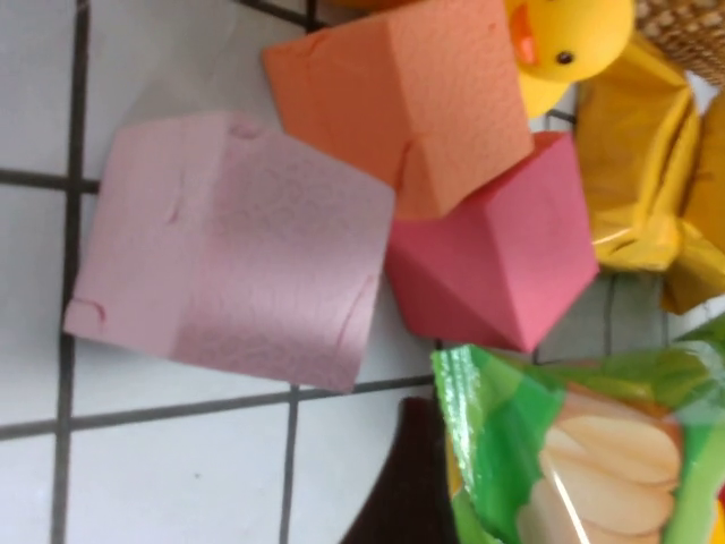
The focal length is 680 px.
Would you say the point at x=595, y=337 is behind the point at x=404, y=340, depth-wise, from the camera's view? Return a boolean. True
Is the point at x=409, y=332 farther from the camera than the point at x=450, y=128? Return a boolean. True
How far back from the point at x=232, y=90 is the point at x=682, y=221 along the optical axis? 105 millimetres
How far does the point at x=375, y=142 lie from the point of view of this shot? 126 millimetres
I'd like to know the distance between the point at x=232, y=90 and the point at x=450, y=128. 44 millimetres
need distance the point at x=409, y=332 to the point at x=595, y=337 105 millimetres
